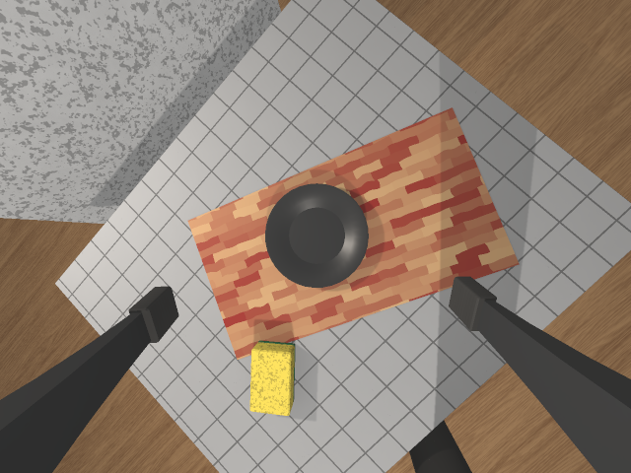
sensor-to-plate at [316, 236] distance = 0.388 meters
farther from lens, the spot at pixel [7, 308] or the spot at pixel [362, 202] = the spot at pixel [7, 308]
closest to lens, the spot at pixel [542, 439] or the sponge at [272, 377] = the sponge at [272, 377]
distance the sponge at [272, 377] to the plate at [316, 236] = 0.232 meters
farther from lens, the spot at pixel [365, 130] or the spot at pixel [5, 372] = the spot at pixel [5, 372]
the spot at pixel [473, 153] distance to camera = 0.363 meters
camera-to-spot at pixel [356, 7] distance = 0.387 meters
